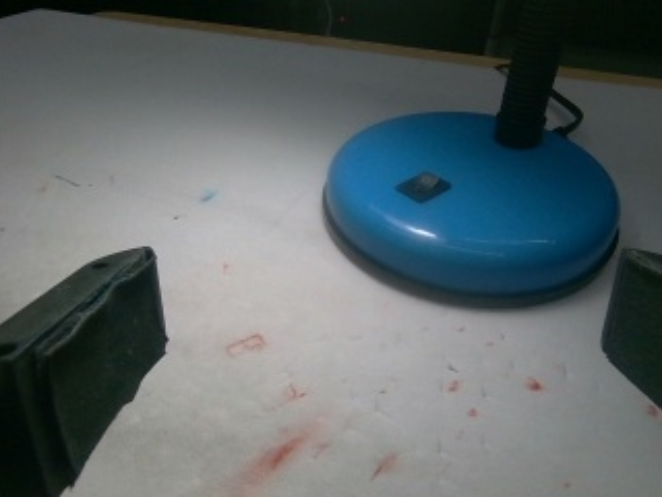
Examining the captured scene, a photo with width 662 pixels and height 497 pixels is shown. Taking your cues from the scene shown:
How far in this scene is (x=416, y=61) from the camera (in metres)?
0.422

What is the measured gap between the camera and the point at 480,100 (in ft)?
1.139

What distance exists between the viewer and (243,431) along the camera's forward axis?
0.463 feet

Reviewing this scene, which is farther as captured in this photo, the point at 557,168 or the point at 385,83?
the point at 385,83

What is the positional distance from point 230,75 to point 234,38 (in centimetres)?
11.9

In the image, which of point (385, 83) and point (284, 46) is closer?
point (385, 83)

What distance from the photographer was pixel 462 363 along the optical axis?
0.159m

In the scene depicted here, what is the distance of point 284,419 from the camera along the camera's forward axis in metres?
0.145

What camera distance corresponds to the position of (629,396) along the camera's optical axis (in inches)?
5.77

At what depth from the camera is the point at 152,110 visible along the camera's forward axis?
0.336 metres

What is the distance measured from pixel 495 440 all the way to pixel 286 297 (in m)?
0.093

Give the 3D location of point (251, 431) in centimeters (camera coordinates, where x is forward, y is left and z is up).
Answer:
(14.1, 2.5, -5.7)

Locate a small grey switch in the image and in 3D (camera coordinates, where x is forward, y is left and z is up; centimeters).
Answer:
(423, 187), at (19.8, -4.1, 2.7)

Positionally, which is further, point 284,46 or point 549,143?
point 284,46

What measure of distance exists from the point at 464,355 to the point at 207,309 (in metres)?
0.101

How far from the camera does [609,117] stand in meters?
0.323

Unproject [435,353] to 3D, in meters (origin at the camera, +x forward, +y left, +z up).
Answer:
(0.163, -0.038, -0.038)

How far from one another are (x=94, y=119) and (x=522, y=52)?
0.937 feet
